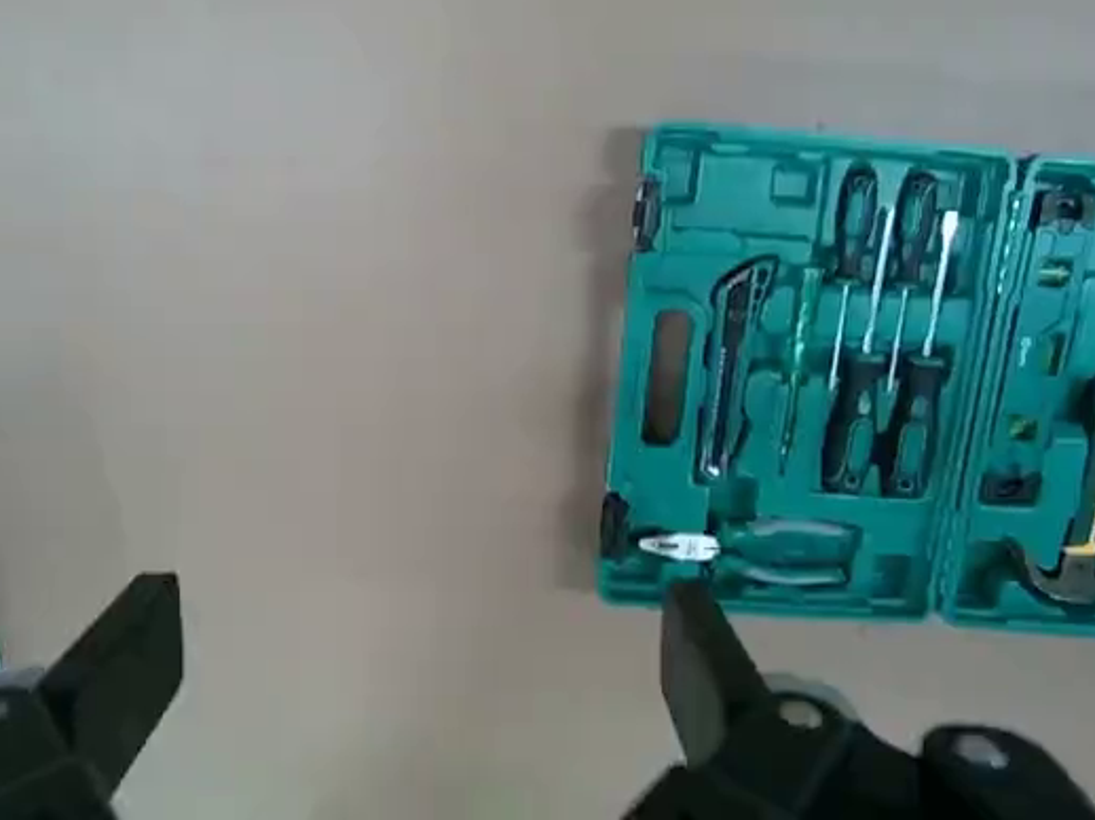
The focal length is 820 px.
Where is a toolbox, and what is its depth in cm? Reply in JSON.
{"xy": [882, 339], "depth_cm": 58.3}
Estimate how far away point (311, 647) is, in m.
0.655
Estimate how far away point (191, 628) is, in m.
0.653
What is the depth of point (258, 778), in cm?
67.7
